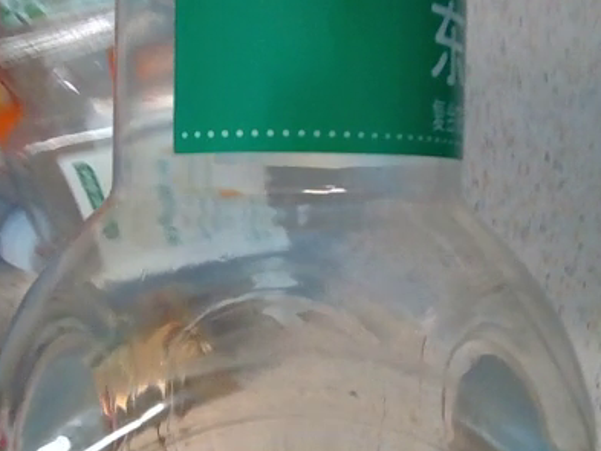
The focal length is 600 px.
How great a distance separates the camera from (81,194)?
25.0 centimetres

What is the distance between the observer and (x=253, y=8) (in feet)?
0.293

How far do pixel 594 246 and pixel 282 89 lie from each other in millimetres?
260

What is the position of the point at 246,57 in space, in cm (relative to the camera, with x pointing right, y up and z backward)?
(-0.8, 2.5, -9.0)

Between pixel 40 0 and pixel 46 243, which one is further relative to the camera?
pixel 40 0

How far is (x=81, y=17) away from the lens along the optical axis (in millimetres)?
300

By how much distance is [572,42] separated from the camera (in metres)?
0.341

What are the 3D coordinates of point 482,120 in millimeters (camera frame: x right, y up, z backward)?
(98, 57, -329)

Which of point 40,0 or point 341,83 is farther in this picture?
point 40,0

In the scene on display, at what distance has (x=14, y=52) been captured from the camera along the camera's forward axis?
0.303 metres

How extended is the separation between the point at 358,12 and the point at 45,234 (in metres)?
0.230

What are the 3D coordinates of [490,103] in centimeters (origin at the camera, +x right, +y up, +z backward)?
(10.3, 6.6, -33.2)

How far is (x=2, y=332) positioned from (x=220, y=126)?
0.869 feet

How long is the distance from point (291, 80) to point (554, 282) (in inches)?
9.72

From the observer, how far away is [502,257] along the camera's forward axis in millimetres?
299

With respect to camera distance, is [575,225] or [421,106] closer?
[421,106]

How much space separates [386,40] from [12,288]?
0.926ft

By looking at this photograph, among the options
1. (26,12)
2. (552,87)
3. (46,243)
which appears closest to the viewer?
(46,243)

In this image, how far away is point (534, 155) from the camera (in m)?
0.320

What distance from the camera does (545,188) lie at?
12.33 inches

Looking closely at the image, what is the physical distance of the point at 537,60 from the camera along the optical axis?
1.111 ft

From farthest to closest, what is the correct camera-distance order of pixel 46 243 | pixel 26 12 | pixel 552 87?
pixel 552 87, pixel 26 12, pixel 46 243

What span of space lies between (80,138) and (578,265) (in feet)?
0.787
